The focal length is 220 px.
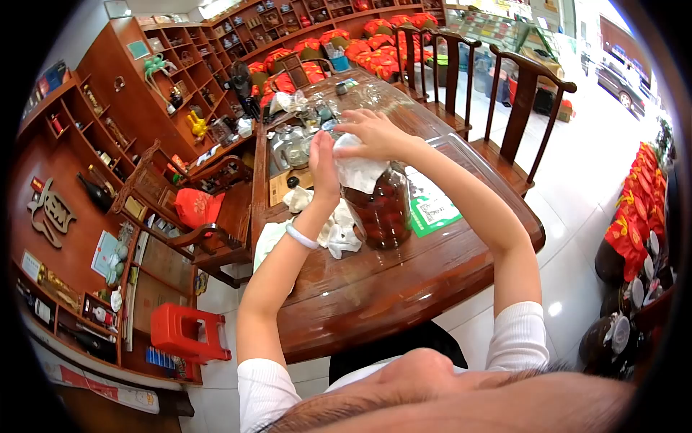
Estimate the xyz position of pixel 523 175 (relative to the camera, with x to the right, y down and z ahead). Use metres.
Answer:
(0.851, -0.191, 0.780)

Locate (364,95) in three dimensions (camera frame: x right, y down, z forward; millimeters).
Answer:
(106, -635, 1044)

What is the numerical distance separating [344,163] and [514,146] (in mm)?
915

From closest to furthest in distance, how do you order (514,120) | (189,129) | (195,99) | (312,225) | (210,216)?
1. (312,225)
2. (514,120)
3. (210,216)
4. (189,129)
5. (195,99)

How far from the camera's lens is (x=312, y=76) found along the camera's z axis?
77.07 inches

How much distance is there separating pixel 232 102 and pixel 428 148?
3.543 m

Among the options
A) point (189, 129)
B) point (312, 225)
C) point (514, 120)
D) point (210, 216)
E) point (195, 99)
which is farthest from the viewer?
point (195, 99)

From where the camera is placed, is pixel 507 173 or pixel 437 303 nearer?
pixel 437 303

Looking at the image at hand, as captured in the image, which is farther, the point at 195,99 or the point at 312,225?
the point at 195,99

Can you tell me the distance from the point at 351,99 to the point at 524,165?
3.137ft

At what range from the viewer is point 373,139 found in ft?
1.009

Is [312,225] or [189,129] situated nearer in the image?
[312,225]

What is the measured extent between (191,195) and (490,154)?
1734 mm

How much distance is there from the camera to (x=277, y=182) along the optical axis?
2.921 feet

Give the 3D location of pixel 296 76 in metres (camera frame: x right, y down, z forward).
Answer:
(-0.461, -1.330, 1.773)

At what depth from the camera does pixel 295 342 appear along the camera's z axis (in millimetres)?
468

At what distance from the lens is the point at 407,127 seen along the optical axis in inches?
31.23

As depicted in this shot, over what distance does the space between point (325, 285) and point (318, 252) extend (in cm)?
10.1

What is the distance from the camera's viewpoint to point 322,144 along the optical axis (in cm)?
32.4

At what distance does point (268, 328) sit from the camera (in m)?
0.285

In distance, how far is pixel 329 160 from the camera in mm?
325

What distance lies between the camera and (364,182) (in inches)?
13.86

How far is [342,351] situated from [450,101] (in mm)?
1380
